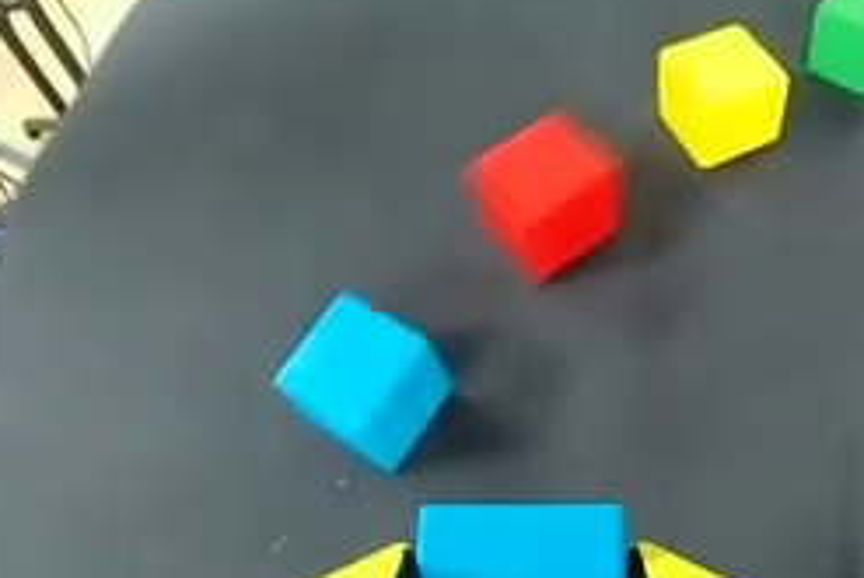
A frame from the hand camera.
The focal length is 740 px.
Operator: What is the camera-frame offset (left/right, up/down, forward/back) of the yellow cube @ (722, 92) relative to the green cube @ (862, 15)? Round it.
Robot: 6 centimeters left, then 4 centimeters down, then 1 centimeter back
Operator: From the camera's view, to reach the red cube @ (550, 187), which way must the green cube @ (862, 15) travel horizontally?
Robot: left
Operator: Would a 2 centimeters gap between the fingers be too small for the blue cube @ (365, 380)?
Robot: yep
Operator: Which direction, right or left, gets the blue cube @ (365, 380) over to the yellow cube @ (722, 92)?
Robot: right
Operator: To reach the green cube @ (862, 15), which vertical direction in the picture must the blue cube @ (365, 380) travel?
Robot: up
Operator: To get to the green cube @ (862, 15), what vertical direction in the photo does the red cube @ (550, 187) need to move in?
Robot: up
